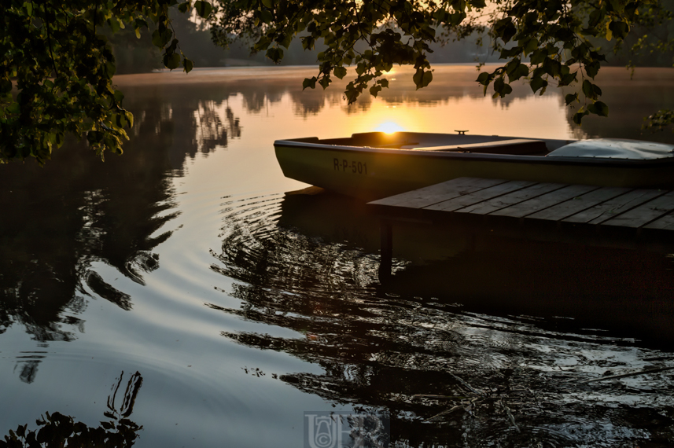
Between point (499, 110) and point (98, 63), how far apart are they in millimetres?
29913

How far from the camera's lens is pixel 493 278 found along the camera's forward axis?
22.6 ft

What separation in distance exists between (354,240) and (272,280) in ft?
6.92

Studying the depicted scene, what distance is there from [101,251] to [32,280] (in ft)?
3.78

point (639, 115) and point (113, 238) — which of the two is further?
point (639, 115)

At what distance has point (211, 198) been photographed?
11.1m

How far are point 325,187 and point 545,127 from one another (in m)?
14.1

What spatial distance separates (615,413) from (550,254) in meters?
4.08

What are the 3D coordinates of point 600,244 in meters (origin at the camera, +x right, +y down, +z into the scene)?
(2.46, 0.19, 5.72)

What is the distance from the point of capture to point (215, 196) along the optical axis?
1120 centimetres

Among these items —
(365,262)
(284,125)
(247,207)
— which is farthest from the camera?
(284,125)

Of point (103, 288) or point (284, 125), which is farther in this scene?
point (284, 125)

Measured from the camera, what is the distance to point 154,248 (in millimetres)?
7972

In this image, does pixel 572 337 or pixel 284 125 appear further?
pixel 284 125

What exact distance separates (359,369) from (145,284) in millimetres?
3052

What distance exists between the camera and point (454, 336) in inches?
207

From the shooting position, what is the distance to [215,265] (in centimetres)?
733

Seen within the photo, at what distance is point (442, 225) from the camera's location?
22.0ft

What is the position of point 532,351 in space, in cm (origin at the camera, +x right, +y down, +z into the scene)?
(156, 102, 488)

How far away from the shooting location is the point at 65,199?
11127 mm

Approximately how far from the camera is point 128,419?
12.9 feet

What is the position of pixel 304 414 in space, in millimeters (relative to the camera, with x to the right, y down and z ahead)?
(-208, 1230, 3972)

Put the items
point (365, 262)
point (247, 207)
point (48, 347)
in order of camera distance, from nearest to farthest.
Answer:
point (48, 347) < point (365, 262) < point (247, 207)
